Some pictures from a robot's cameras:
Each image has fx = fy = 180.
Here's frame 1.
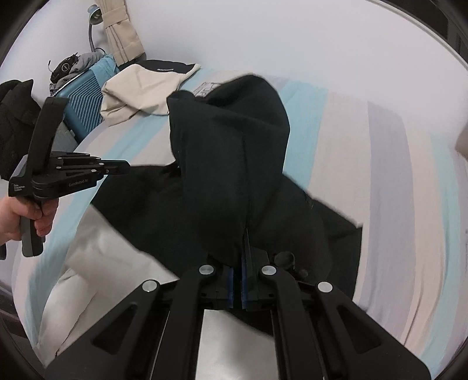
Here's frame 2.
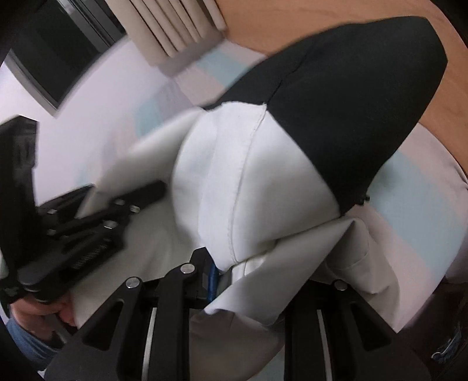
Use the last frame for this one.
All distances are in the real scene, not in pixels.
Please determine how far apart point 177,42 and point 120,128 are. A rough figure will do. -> 528 mm
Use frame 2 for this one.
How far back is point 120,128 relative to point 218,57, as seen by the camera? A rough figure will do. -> Roughly 105 mm farther from the camera.
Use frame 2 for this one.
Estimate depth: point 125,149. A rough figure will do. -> 679 mm from the camera.
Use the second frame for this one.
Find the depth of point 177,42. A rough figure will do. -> Around 568 mm.
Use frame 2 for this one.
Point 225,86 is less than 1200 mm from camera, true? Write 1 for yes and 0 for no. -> 1
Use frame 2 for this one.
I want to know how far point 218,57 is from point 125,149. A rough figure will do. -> The distance is about 600 mm.
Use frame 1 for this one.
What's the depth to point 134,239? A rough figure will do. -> About 258 mm from the camera.
